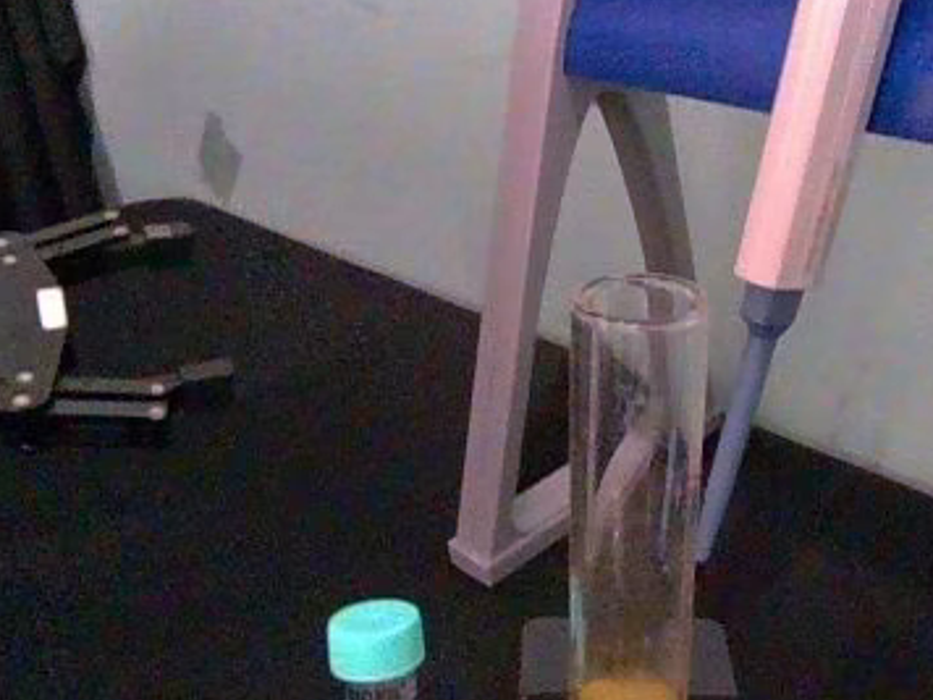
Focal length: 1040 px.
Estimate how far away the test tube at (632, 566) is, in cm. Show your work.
Real size ≈ 1.5 cm
Opposite edges: (572, 565), (693, 568)
Size in pixels = √((693 - 572)² + (568 - 565)²) = 121 px
Distance = focal length · real size / size in pixels = 1040 · 1.5 / 121 = 12.9 cm
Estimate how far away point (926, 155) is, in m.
0.425
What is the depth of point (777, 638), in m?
0.397
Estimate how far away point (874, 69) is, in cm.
28.1
